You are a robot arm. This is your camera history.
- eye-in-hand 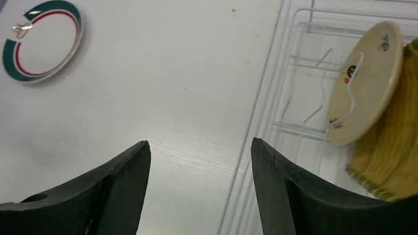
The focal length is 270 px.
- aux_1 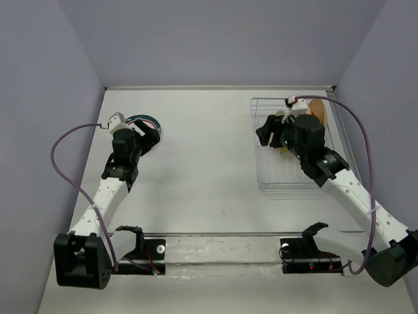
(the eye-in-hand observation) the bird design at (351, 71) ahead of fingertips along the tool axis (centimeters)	18.1
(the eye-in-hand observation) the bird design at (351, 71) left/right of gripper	right
